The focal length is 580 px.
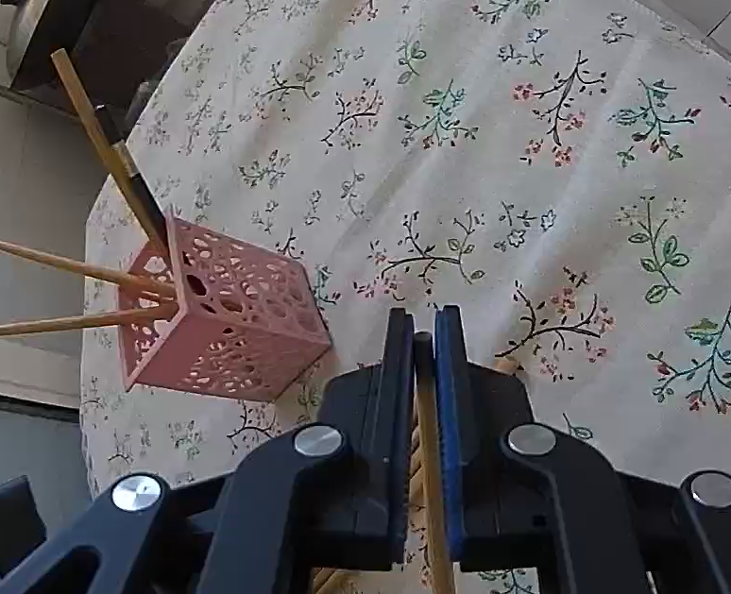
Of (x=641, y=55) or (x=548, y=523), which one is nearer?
(x=548, y=523)

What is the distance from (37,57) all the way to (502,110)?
36.29 inches

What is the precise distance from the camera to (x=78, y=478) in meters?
0.605

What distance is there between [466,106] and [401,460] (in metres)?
0.257

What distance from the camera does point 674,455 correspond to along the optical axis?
0.668ft

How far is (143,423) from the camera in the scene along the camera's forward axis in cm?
49.1

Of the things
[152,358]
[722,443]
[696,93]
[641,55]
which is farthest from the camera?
[152,358]

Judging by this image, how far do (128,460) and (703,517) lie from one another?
0.528 meters

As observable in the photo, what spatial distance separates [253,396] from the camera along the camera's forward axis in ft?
1.182

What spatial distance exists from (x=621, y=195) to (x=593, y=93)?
0.055 metres

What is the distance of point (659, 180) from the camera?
22.2 centimetres

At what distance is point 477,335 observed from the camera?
277 mm

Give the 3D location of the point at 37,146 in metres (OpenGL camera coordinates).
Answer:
(-0.666, 0.266, -1.008)

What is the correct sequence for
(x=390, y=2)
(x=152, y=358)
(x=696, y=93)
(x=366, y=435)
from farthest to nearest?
(x=390, y=2) → (x=152, y=358) → (x=696, y=93) → (x=366, y=435)

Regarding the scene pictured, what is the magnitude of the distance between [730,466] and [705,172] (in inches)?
4.78

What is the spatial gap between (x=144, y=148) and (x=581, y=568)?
1.983 feet

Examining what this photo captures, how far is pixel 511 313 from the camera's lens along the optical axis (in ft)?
0.868

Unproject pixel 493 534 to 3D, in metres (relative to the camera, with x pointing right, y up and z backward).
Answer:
(0.016, -0.032, -0.071)

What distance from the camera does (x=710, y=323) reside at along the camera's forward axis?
0.664 ft

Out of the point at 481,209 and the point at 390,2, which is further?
the point at 390,2

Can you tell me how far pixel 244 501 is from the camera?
2.84 inches

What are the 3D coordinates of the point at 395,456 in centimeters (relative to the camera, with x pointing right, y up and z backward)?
(0.4, -2.4, -8.6)

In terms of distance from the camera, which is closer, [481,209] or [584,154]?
[584,154]
